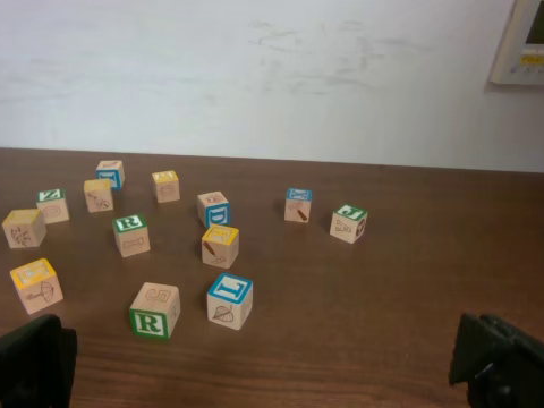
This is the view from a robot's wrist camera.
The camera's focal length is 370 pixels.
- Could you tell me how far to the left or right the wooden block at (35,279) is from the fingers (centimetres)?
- 17.9 cm left
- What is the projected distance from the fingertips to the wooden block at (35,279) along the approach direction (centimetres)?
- about 18.3 cm
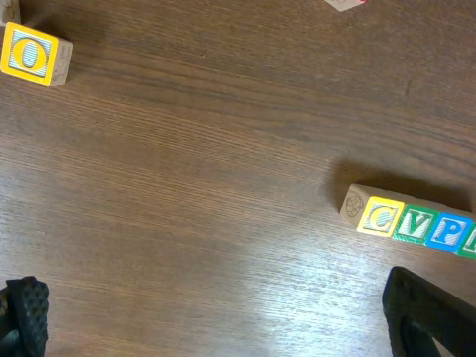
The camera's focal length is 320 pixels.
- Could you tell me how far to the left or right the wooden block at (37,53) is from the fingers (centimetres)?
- 10.2 cm left
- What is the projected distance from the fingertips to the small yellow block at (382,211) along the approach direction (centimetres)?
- about 13.9 cm
